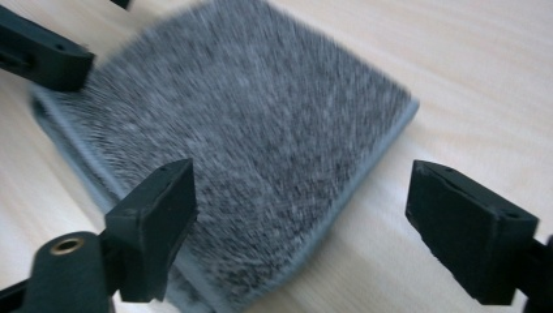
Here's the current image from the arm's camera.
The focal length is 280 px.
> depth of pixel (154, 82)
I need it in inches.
5.8 in.
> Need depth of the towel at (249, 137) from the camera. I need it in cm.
13.3 cm.
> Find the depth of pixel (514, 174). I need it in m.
0.141 m.
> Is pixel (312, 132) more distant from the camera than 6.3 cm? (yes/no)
Yes.
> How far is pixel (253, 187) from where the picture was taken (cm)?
12.2 cm.
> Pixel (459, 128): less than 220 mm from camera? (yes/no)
Yes.
